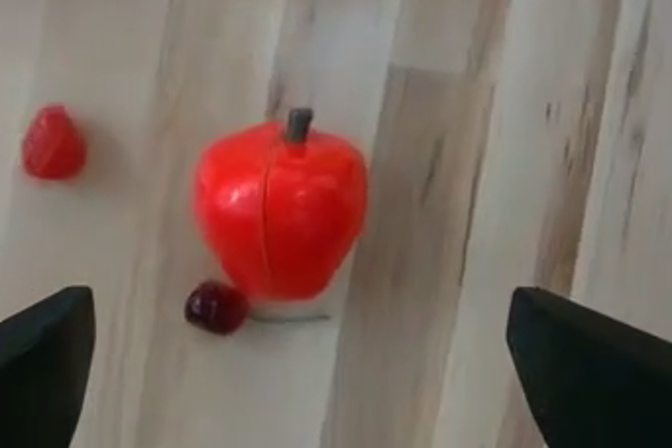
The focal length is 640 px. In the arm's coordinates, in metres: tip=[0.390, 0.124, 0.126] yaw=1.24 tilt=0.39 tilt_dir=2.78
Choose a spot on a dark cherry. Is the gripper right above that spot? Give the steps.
Dark cherry: at (217, 309)
Where the gripper would land: (286, 279)
Gap right in the picture ~ -0.025 m
Gap up in the picture ~ -0.012 m
Picture right, in the arm's axes = (cos(yaw), sin(yaw)) = (cos(1.24), sin(1.24)) = (0.325, 0.946)
Picture up, in the arm's axes = (-sin(yaw), cos(yaw)) = (-0.946, 0.325)
Move = gap right * picture right + gap up * picture up = -0.025 * (0.325, 0.946) + (-0.012) * (-0.946, 0.325) = (0.003, -0.028) m
Target = tip + move = (0.390, 0.124) + (0.003, -0.028) = (0.393, 0.096) m
Length of the move = sqrt(0.003**2 + (-0.028)**2) = 0.028 m
Lined up (within 0.02 m)? 0.028 >= 0.02, so no
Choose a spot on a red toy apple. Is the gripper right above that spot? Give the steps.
Red toy apple: at (281, 173)
Where the gripper would land: (286, 279)
Gap right in the picture ~ -0.002 m
Gap up in the picture ~ 0.034 m
Picture right, in the arm's axes = (cos(yaw), sin(yaw)) = (cos(1.24), sin(1.24)) = (0.325, 0.946)
Picture up, in the arm's axes = (-sin(yaw), cos(yaw)) = (-0.946, 0.325)
Move = gap right * picture right + gap up * picture up = -0.002 * (0.325, 0.946) + 0.034 * (-0.946, 0.325) = (-0.033, 0.009) m
Target = tip + move = (0.390, 0.124) + (-0.033, 0.009) = (0.357, 0.133) m
Length of the move = sqrt((-0.033)**2 + 0.009**2) = 0.034 m
Lined up (within 0.02 m)? 0.034 >= 0.02, so no
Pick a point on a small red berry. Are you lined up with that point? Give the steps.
Small red berry: at (54, 148)
Where the gripper would land: (286, 279)
Gap right in the picture ~ -0.081 m
Gap up in the picture ~ 0.046 m
Picture right, in the arm's axes = (cos(yaw), sin(yaw)) = (cos(1.24), sin(1.24)) = (0.325, 0.946)
Picture up, in the arm's axes = (-sin(yaw), cos(yaw)) = (-0.946, 0.325)
Move = gap right * picture right + gap up * picture up = -0.081 * (0.325, 0.946) + 0.046 * (-0.946, 0.325) = (-0.070, -0.062) m
Target = tip + move = (0.390, 0.124) + (-0.070, -0.062) = (0.320, 0.062) m
Length of the move = sqrt((-0.070)**2 + (-0.062)**2) = 0.094 m
Lined up (within 0.02 m)? 0.094 >= 0.02, so no
